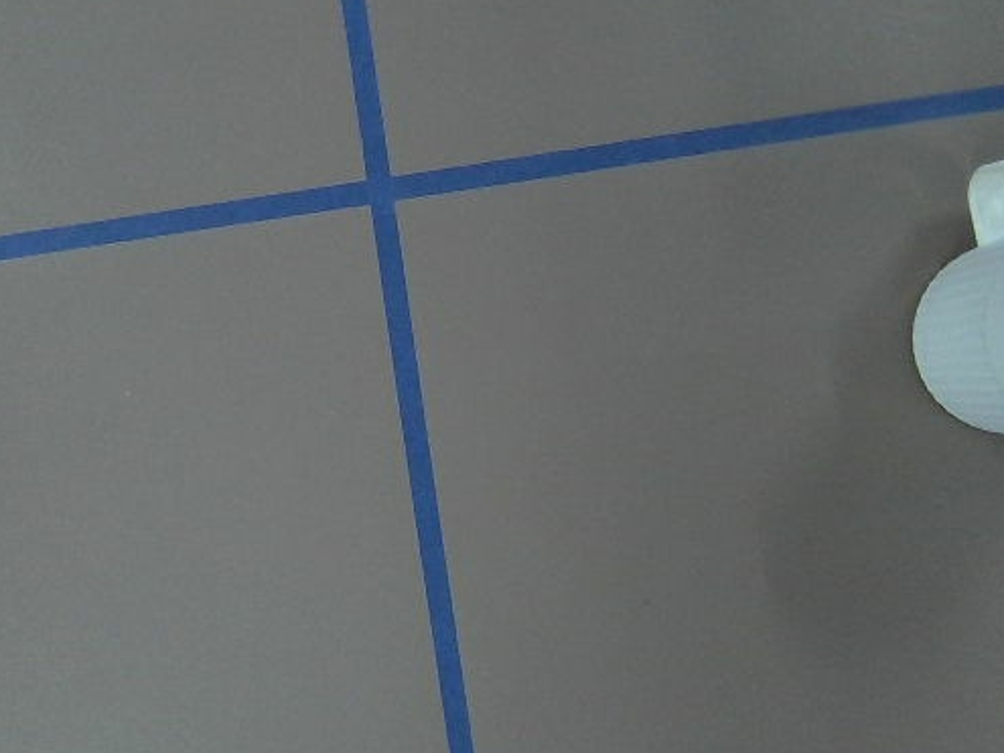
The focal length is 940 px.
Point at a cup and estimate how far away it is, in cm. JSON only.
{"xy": [986, 331], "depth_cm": 32.8}
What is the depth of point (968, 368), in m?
0.343
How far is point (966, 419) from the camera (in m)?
0.370
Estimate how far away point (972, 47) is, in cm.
38.2
